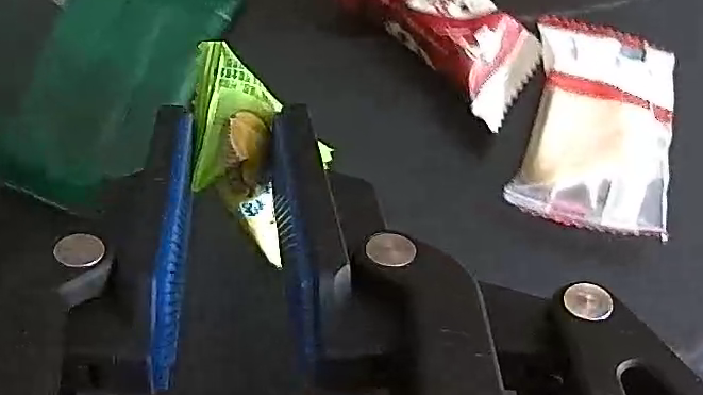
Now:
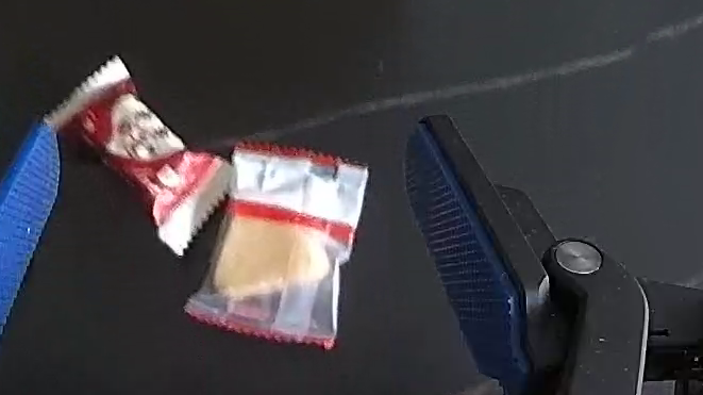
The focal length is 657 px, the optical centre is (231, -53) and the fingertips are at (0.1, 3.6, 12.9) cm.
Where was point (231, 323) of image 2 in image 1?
[556, 215]
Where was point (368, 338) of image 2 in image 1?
[692, 235]
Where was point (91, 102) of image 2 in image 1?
out of view
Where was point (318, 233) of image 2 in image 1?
[645, 115]
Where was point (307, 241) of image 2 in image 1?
[636, 123]
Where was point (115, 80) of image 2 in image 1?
out of view
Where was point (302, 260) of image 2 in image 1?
[631, 145]
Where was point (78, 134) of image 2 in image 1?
out of view
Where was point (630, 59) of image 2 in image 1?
out of view
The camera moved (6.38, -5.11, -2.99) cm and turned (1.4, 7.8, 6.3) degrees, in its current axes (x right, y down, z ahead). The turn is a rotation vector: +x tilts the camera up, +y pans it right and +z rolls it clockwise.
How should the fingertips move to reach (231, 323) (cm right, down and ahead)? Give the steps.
Match in image 1: (556, 215)
Lens distortion: too large to triangulate
Depth by eye ≈ 16.7 cm
Right of the camera ≈ 0.0 cm
Down from the camera ≈ 10.8 cm
From the fingertips = (right, down, depth) - fingertips = (0.0, 10.8, 16.7) - (0.1, 3.6, 12.9) = (-0.1, 7.2, 3.8) cm
Between the fingers? no
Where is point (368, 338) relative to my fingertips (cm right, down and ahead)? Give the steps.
Match in image 1: (692, 235)
Lens distortion: too large to triangulate
Depth by eye ≈ 16.3 cm
Right of the camera ≈ 4.0 cm
Down from the camera ≈ 11.3 cm
From the fingertips = (right, down, depth) - fingertips = (4.0, 11.3, 16.3) - (0.1, 3.6, 12.9) = (3.9, 7.7, 3.4) cm
Between the fingers? no
